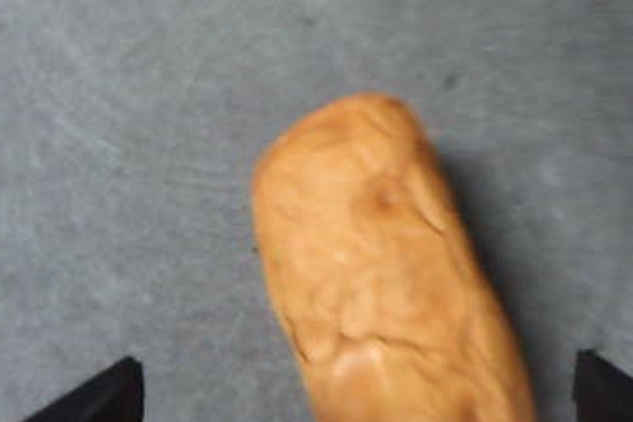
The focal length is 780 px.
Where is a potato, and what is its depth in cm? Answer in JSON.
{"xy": [386, 302], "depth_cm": 15.7}
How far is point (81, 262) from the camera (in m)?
0.211
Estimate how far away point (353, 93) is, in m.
0.225
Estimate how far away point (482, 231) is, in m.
0.211
